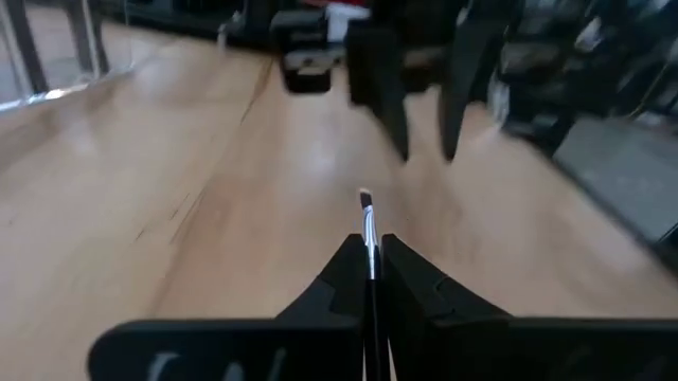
[request] Which is the far one, pixel [155, 180] or pixel [523, 233]?
[reply] pixel [523, 233]
[request] Which is the far one, pixel [650, 149] or pixel [296, 124]?
[reply] pixel [650, 149]
[request] Which is the far one, pixel [38, 104] or pixel [249, 73]?
[reply] pixel [249, 73]
[request] Give the depth of pixel [481, 289] relative to the camera. A rough figure will do. Don't use digits.
[reply] twenty centimetres
[request] Roughly how far is pixel [650, 149] from pixel [38, 104] in the actual scene? A rough figure will do. Don't use digits.
[reply] four hundred sixty-eight centimetres
